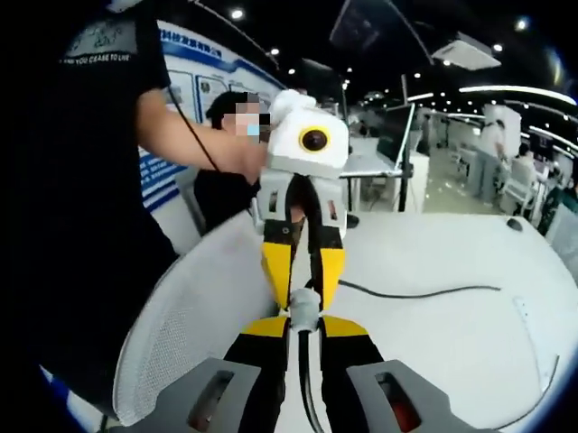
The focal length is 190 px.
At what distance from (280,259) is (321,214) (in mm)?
59

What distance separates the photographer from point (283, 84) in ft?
10.350

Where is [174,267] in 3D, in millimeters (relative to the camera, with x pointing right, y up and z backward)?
(-181, -64, -235)

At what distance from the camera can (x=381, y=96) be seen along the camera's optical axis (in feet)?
11.996

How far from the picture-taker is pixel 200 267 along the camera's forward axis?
27.0 cm

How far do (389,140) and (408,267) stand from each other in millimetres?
504

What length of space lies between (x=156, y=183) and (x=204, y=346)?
132.9 centimetres

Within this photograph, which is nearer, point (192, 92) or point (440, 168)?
point (192, 92)

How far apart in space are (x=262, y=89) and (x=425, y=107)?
4.223m

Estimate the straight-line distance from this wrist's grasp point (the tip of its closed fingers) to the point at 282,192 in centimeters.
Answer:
10.7

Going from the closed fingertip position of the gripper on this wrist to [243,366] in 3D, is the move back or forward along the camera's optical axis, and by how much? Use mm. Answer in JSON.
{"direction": "back", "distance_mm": 74}

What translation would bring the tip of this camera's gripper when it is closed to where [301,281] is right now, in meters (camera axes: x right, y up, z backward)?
(0.003, -0.063, -0.273)

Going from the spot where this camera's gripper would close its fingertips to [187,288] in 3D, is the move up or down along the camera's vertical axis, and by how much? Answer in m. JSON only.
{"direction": "down", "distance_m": 0.033}

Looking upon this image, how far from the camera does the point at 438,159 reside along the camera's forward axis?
405.5 centimetres

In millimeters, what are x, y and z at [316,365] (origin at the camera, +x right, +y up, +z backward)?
(29, -215, -231)

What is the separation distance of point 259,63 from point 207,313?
3.345 meters

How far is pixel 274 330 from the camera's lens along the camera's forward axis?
3.31 inches

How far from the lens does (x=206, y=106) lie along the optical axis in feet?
4.690

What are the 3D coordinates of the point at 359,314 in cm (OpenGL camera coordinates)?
(11.3, -16.4, -30.8)

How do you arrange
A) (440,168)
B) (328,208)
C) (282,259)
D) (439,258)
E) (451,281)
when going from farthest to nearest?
(440,168) > (439,258) > (451,281) > (328,208) > (282,259)

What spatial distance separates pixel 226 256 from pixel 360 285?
0.272m

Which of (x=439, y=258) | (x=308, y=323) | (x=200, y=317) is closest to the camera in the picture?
(x=308, y=323)

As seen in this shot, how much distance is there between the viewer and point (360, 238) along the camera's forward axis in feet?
1.689

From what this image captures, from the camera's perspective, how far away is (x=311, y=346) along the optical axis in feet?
0.863

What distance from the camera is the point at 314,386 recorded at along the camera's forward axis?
20.0 cm

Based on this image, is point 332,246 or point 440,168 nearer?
point 332,246
